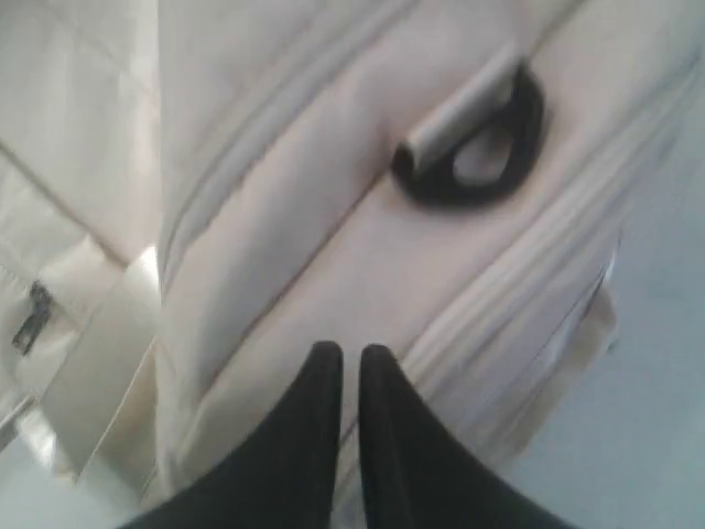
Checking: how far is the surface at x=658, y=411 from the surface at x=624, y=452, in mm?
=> Roughly 31 millimetres.
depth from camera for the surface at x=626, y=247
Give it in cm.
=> Roughly 33.6 centimetres.
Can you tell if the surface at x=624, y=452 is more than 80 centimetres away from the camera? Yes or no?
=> No.
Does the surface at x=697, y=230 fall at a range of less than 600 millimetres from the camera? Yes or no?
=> Yes.
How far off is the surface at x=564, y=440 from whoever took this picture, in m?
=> Roughly 0.316 metres.
